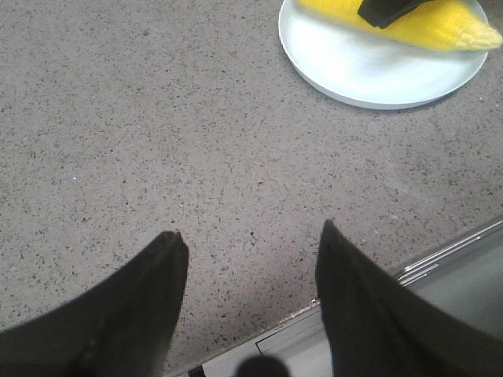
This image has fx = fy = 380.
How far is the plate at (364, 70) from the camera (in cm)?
30.9
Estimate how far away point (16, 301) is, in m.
0.267
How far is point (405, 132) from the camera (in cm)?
31.2
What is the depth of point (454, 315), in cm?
24.5
